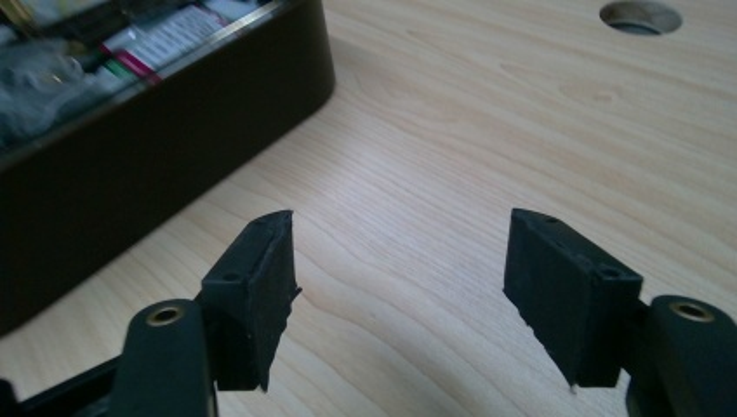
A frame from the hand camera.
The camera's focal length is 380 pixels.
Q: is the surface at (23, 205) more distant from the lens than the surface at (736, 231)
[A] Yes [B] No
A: B
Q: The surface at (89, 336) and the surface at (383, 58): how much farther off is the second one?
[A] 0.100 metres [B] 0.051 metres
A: A
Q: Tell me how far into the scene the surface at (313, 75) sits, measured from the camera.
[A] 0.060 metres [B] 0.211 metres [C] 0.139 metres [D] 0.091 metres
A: B
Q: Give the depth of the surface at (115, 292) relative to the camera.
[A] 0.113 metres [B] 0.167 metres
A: B
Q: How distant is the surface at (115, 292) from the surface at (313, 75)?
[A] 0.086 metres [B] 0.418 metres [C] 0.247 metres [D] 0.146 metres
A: D
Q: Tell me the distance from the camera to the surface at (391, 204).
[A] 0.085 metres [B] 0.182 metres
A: B
